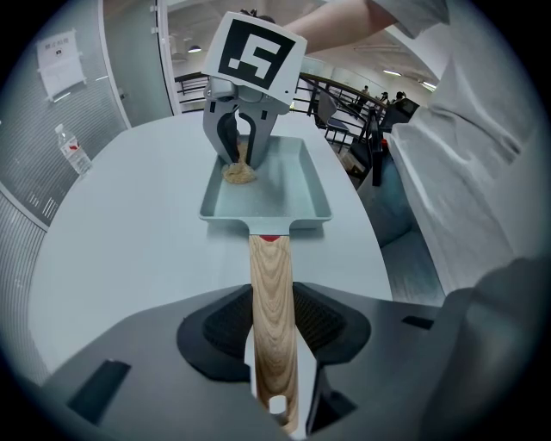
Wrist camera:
Prompt: Camera-wise, the spot at 326,307 or the spot at 225,167, which is closer?
Response: the spot at 326,307

Prompt: Please tell me the depth of the spot at 247,206 as seen from the camera. A rough figure will do.
Response: 0.18 m

Prompt: How far is the spot at 168,220 to the spot at 247,206? A rough figure will do.
Response: 0.12 m

